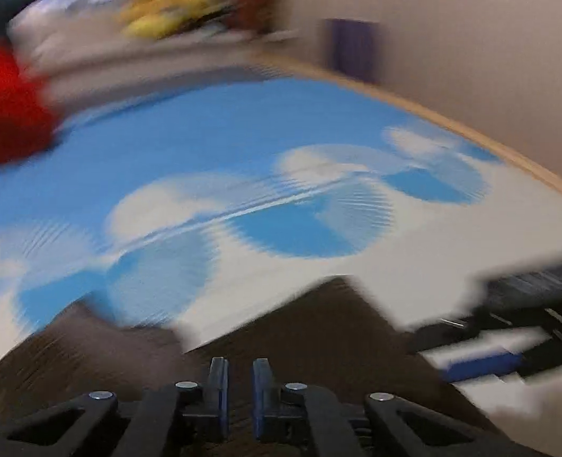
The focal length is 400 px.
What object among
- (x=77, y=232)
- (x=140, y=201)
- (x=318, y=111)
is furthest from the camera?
(x=318, y=111)

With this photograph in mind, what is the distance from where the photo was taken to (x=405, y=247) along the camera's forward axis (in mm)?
535

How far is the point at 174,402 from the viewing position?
0.284ft

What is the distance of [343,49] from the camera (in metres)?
1.345

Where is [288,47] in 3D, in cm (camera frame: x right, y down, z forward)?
(4.4, -74.6, 151.5)

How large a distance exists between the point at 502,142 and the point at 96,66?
134.8 cm

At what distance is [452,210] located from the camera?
635 millimetres

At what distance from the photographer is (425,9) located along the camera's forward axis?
118.2 centimetres

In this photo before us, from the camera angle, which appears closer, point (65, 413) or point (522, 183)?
point (65, 413)

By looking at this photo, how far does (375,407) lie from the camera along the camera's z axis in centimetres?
8.7

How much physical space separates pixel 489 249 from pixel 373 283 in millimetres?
229

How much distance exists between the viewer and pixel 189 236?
1.700ft

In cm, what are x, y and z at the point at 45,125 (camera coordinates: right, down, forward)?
(-49.0, -23.3, 71.2)

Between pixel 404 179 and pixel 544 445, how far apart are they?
1.727 feet

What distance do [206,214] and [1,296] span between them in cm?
30.8

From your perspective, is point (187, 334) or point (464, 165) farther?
point (464, 165)

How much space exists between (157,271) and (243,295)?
11.3cm

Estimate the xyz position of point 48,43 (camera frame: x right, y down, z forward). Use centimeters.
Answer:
(-74.9, -64.7, 105.4)

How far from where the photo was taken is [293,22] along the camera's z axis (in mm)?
1462

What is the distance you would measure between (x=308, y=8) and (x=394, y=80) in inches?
18.01

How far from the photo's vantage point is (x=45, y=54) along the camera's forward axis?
1.050m

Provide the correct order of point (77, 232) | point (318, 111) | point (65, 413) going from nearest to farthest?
1. point (65, 413)
2. point (77, 232)
3. point (318, 111)

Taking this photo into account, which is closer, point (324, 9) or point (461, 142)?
point (461, 142)
